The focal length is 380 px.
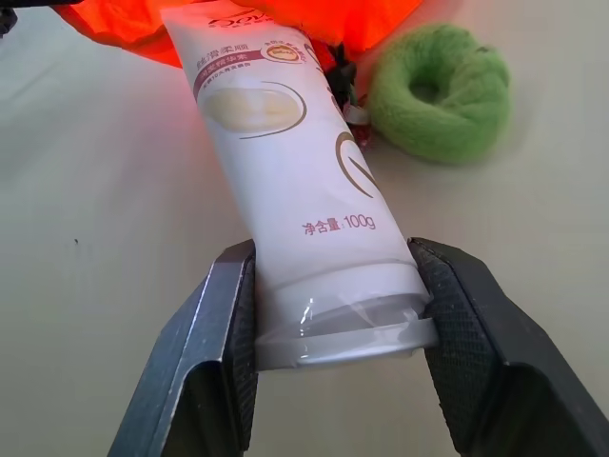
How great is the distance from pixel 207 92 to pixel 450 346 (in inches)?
3.88

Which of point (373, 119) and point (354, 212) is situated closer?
point (354, 212)

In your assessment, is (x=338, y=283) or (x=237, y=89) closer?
(x=338, y=283)

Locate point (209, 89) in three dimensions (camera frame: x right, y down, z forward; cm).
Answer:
(-2.8, -4.3, 11.7)

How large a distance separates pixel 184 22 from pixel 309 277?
4.38 inches

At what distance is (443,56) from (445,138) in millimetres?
40

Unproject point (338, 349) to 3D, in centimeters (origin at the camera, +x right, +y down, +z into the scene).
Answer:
(0.7, 2.2, 6.7)

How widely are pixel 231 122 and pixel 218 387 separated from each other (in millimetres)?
75

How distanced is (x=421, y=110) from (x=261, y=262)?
94mm

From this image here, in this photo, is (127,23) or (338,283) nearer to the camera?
(338,283)

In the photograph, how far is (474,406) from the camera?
63mm

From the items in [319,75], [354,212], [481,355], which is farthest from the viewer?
[319,75]

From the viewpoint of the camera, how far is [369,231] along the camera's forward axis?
8.4 cm

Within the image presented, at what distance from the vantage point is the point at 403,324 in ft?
0.230

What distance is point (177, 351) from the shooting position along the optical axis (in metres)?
0.061

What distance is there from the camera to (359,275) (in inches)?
2.96

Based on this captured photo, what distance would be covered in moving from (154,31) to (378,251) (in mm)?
135

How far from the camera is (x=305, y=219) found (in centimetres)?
8.5

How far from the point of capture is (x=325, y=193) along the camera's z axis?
0.292 feet

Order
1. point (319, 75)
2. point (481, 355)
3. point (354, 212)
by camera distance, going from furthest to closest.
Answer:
1. point (319, 75)
2. point (354, 212)
3. point (481, 355)

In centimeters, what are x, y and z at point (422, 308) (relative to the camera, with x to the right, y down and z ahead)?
(2.5, 1.7, 7.7)

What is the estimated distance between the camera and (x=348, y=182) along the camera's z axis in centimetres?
9.3

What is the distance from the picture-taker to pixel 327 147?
99mm
